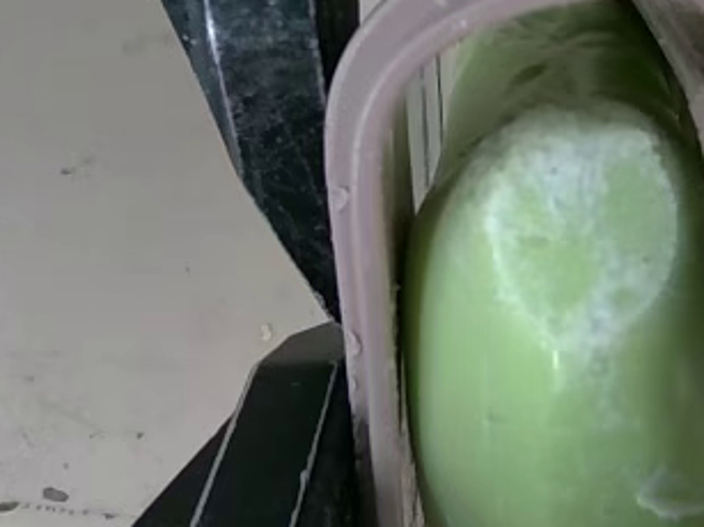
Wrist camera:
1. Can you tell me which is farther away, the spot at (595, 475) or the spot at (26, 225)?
spot at (26, 225)
